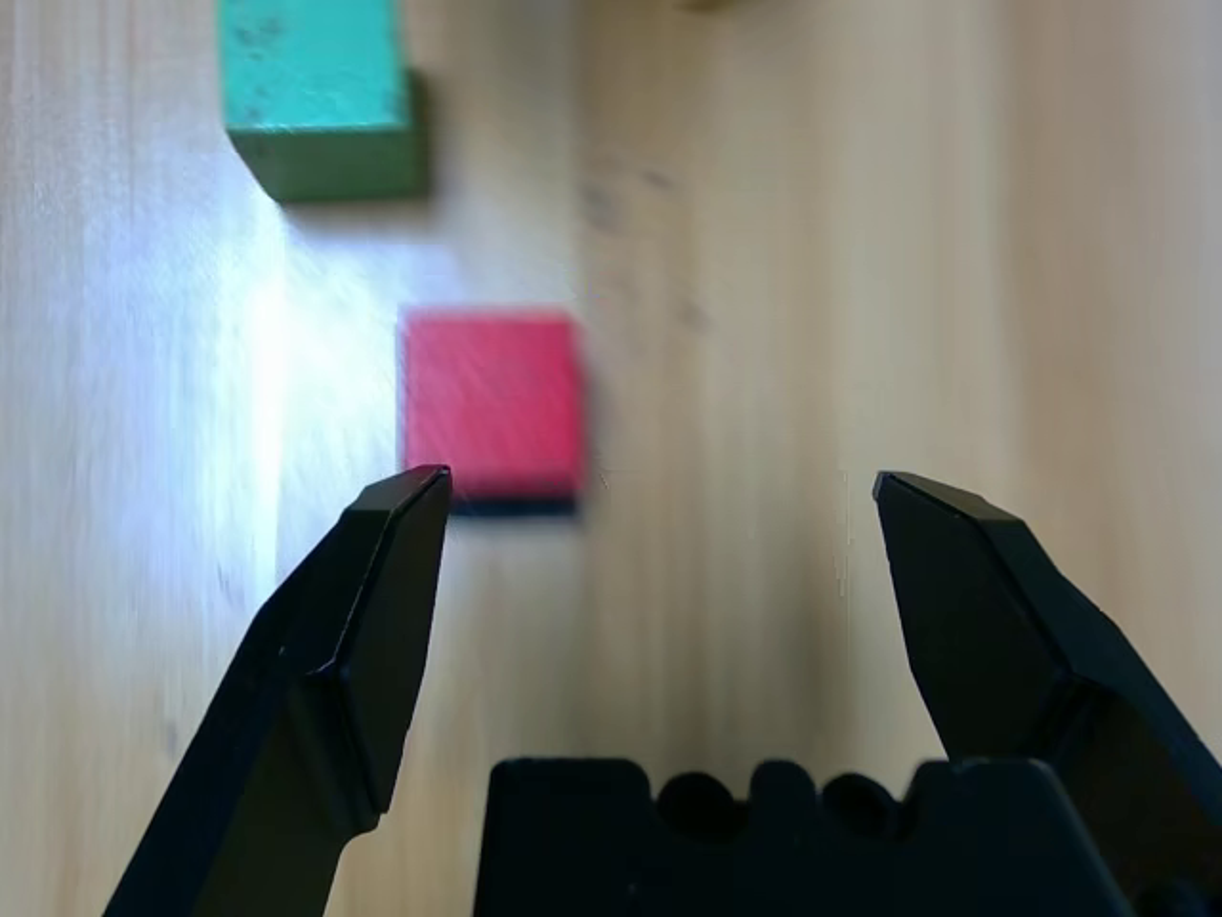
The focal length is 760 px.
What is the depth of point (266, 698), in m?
0.074
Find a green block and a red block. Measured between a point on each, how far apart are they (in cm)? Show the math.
Green block: pixel (325, 104), depth ≈ 16.9 cm
Red block: pixel (493, 381), depth ≈ 17.0 cm
Gap in the image plane ≈ 7.4 cm
Depth gap = 17.0 − 16.9 = 0.1 cm
Straight-line distance = √(gap in the image plane² + depth gap²) = √(7.4² + 0.1²) = 7.4 cm
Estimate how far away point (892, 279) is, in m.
0.224
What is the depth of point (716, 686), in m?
0.207
